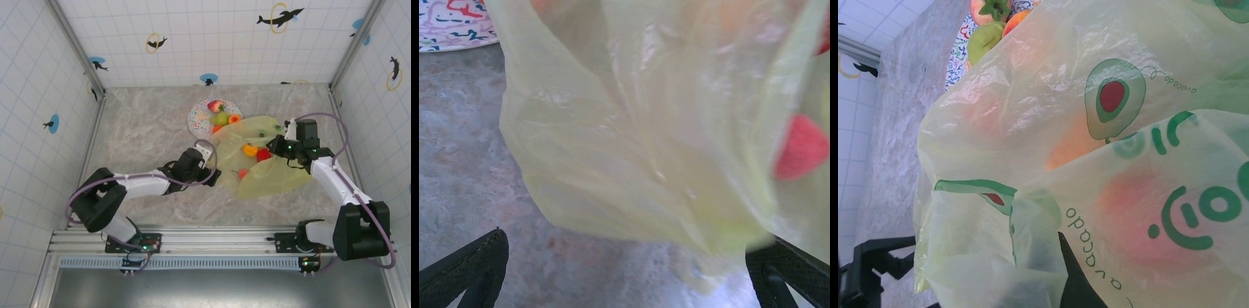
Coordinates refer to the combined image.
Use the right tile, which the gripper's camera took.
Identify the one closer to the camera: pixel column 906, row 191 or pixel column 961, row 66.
pixel column 961, row 66
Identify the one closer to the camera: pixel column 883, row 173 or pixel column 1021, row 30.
pixel column 1021, row 30
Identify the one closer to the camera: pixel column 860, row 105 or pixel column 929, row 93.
pixel column 929, row 93
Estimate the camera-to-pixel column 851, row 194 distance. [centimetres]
69.1 cm
